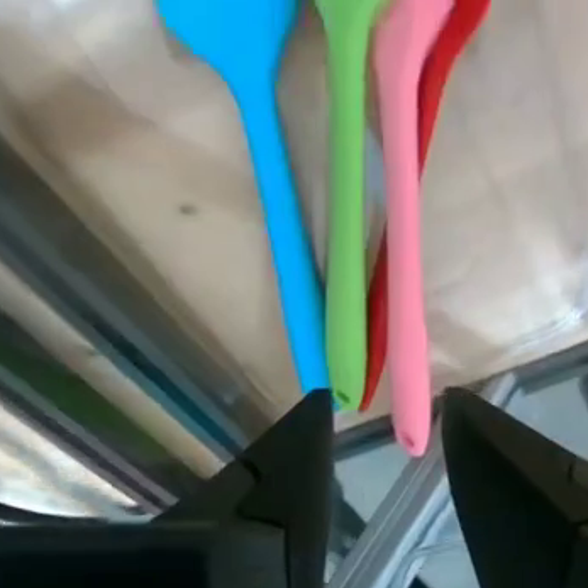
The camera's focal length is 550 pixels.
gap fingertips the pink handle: 9 cm
